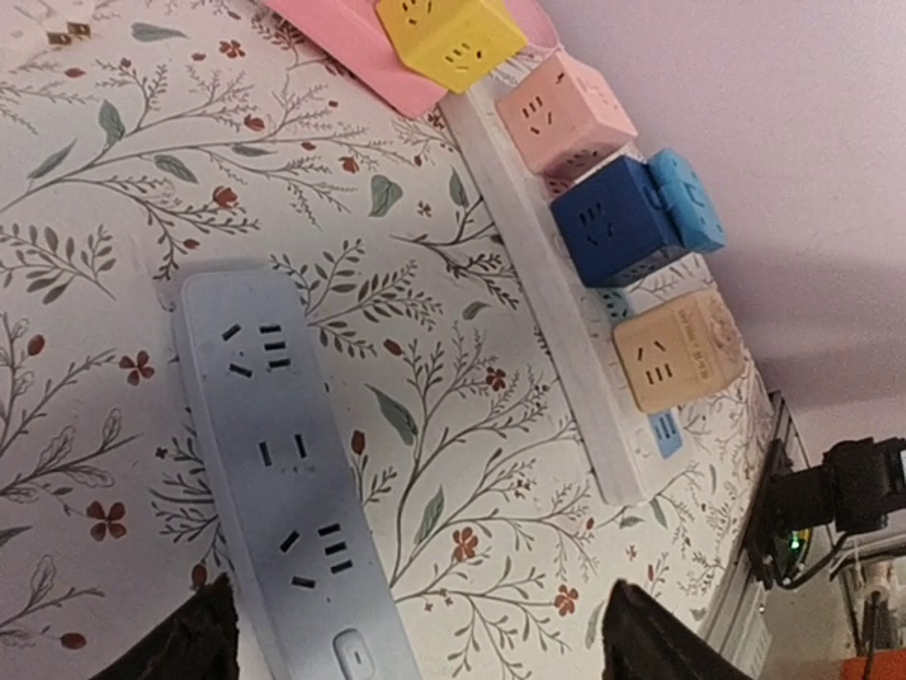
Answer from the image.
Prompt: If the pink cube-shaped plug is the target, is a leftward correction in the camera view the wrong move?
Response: yes

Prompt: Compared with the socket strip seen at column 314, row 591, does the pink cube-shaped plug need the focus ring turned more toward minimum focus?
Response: no

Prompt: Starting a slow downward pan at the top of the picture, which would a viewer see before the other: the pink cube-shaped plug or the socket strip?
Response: the pink cube-shaped plug

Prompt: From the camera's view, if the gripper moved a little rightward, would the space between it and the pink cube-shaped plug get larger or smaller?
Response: smaller

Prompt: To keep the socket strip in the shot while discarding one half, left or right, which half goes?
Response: right

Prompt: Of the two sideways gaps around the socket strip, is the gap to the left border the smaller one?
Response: yes

